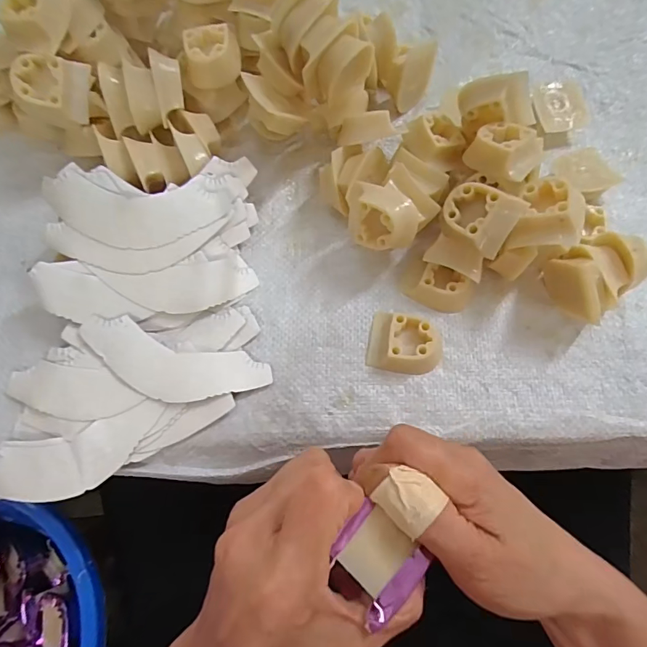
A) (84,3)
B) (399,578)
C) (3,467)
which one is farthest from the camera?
(84,3)

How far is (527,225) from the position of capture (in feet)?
0.830

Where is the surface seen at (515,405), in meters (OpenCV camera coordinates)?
(0.122, 0.052, 0.272)

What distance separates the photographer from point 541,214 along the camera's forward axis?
24.8 cm

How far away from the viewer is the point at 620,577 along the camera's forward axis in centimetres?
19.9

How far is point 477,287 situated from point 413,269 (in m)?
0.047

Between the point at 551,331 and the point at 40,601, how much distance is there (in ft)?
1.478

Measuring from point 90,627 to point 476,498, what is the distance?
30.4cm

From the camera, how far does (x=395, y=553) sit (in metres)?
0.182

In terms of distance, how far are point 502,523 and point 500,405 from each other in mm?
108

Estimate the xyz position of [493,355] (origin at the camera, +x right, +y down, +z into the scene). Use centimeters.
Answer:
(11.2, 2.1, 28.2)

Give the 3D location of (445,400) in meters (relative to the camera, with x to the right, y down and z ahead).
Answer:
(0.078, 0.049, 0.274)

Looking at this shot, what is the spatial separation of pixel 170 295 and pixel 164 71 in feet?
0.474

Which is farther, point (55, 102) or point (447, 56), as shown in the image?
point (447, 56)

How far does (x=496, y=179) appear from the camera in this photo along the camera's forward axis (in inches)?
10.41

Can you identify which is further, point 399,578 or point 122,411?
point 122,411

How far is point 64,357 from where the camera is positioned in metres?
0.266

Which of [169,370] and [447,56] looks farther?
[447,56]

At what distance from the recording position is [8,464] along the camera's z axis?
0.827 ft

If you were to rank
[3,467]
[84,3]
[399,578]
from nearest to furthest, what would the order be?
[399,578]
[3,467]
[84,3]

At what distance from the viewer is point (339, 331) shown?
287mm

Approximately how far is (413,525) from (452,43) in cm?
38.4

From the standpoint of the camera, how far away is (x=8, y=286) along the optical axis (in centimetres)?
29.5
